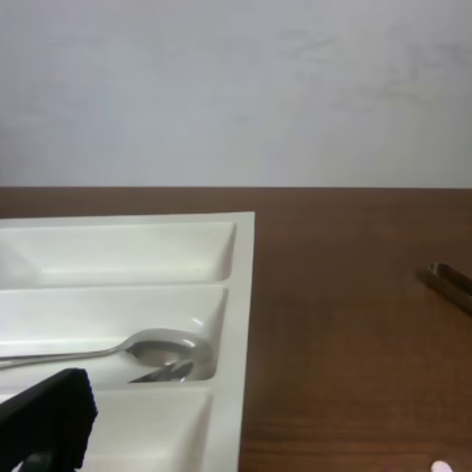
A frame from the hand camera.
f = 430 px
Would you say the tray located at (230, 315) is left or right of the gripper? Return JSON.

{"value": "left"}

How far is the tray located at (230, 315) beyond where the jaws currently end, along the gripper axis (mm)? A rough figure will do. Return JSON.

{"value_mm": 178}

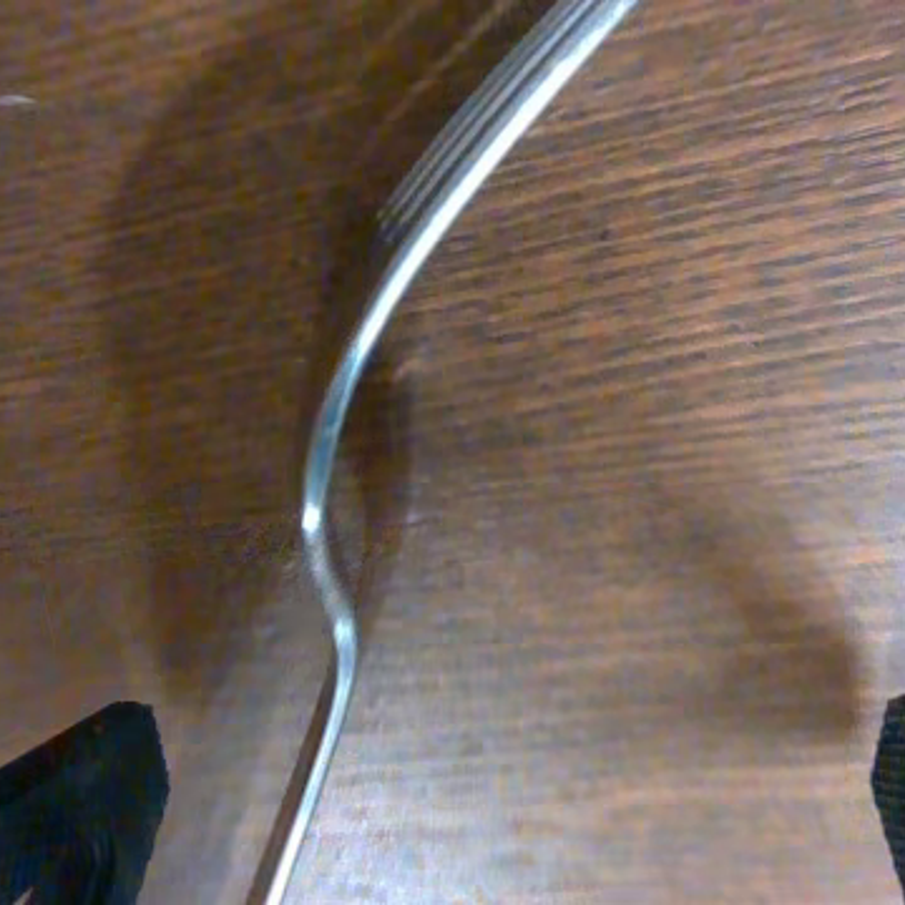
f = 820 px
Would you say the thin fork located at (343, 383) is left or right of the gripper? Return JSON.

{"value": "left"}

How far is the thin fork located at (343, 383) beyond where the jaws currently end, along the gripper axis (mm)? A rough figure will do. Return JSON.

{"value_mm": 12}

